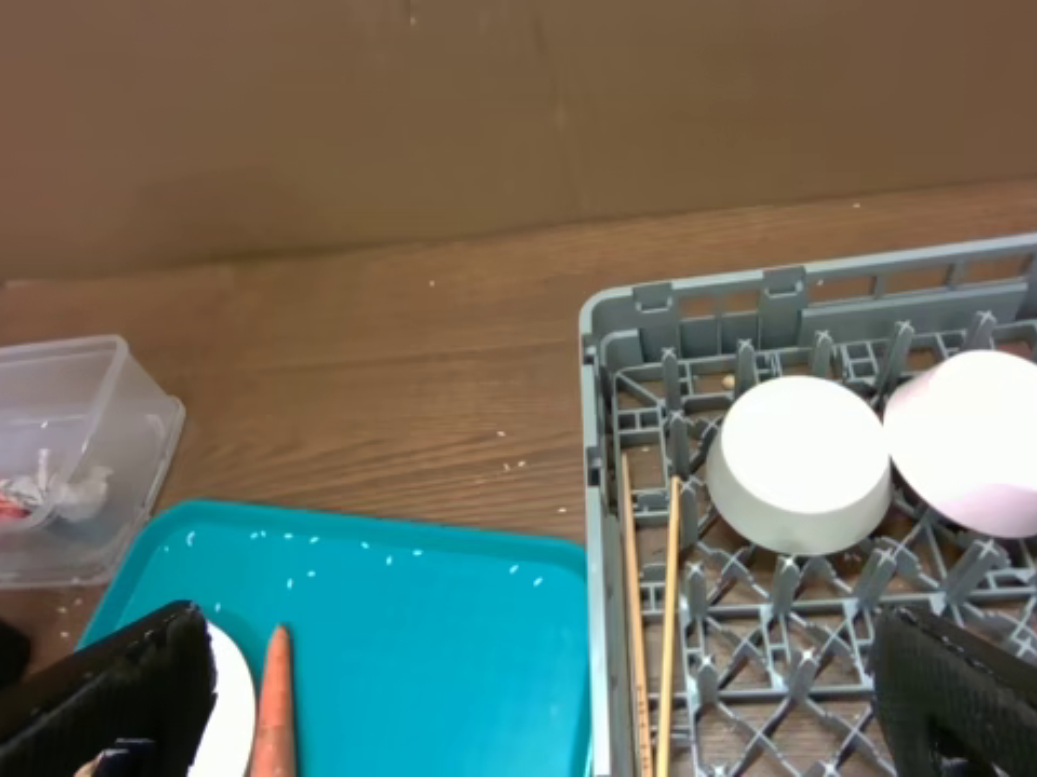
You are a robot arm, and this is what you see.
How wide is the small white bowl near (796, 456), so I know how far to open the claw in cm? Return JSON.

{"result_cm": 11}

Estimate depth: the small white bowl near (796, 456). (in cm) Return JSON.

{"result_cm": 43}

